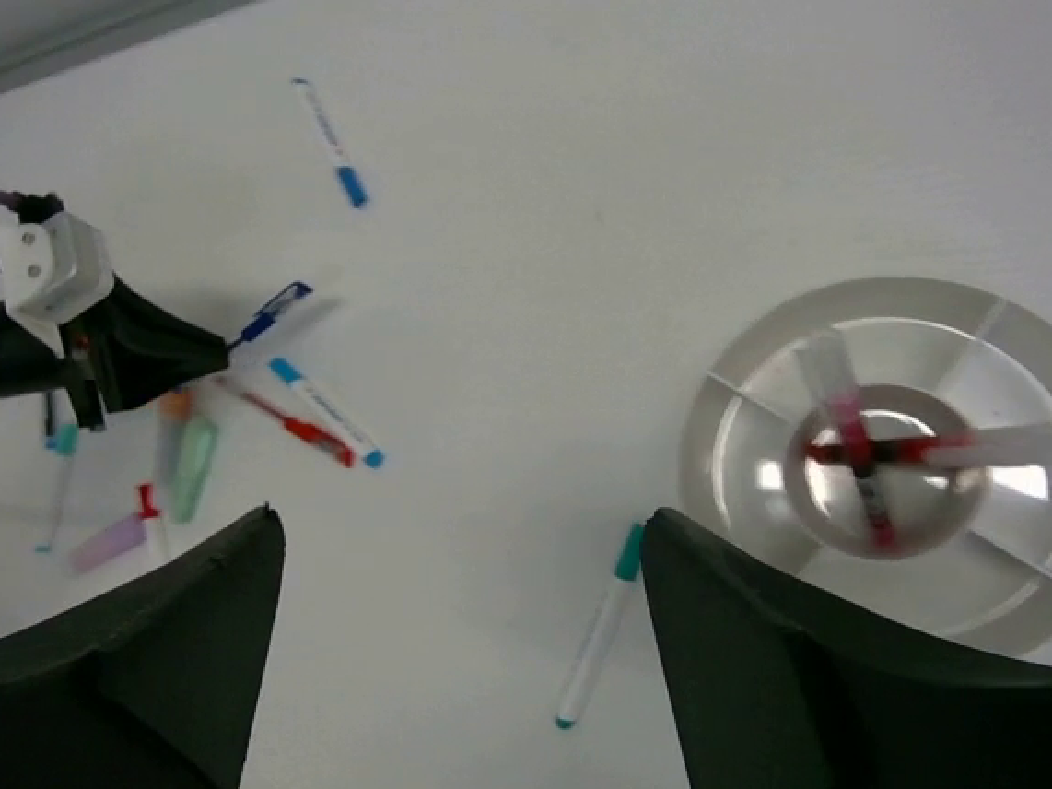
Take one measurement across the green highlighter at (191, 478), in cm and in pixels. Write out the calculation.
Real size ≈ 8.4 cm
Opposite edges: (183, 521), (204, 416)
Size in pixels = √((204 - 183)² + (521 - 416)²) = 107 px
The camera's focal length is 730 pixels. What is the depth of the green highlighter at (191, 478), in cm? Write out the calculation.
Depth = focal length × real size / size in pixels = 730 × 8.4 / 107 = 57.3 cm
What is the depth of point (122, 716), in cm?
8.0
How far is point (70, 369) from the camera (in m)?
0.411
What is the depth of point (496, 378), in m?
0.449
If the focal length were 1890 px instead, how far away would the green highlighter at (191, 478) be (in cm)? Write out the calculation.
Depth = focal length × real size / size in pixels = 1890 × 8.4 / 107 = 148.4 cm
